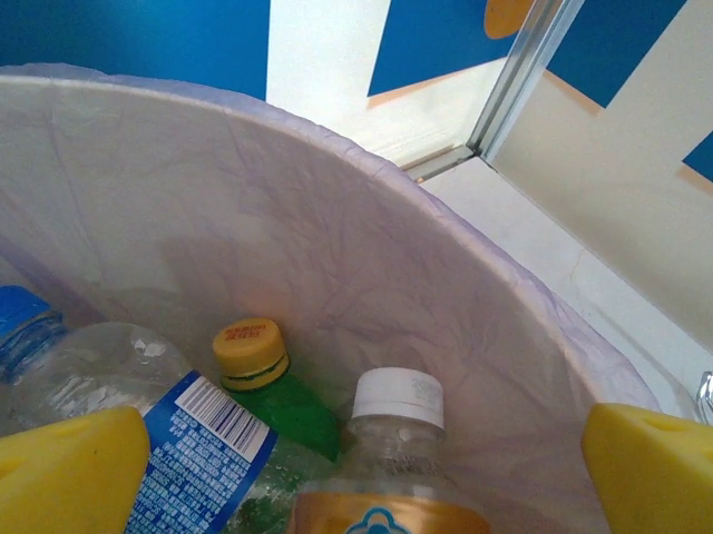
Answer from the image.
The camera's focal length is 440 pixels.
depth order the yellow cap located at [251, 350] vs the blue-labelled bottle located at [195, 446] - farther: The yellow cap
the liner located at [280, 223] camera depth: 150 mm
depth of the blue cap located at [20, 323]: 149 mm
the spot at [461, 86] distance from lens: 558 mm
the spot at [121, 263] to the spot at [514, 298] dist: 150 mm
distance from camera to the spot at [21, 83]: 122 mm
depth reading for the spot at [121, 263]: 175 mm
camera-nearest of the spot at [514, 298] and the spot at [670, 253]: The spot at [514, 298]
